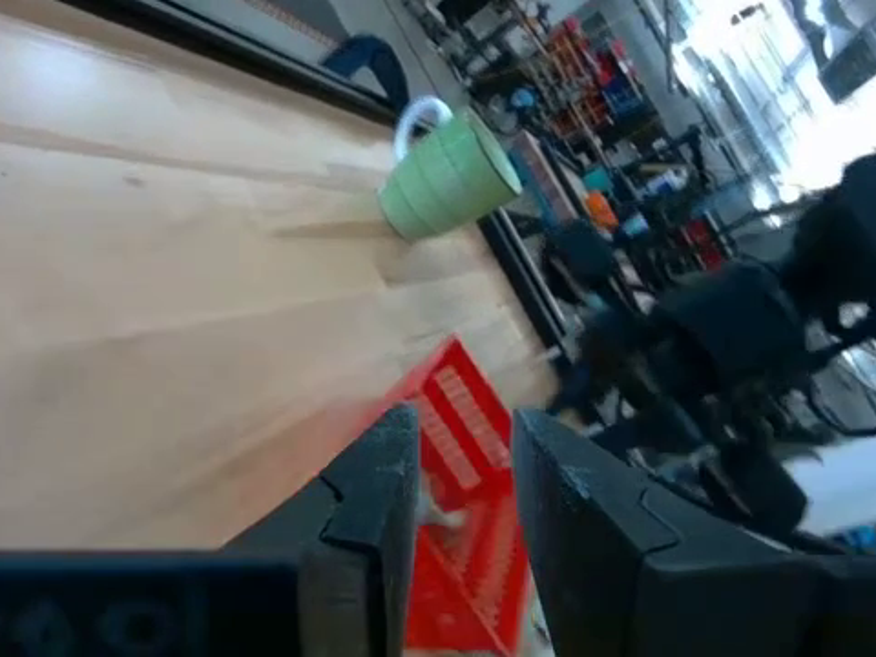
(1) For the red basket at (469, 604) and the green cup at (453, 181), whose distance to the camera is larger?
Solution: The green cup, it's more distant.
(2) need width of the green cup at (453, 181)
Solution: Roughly 120 mm.
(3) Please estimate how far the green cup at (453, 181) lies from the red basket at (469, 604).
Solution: About 339 mm apart.
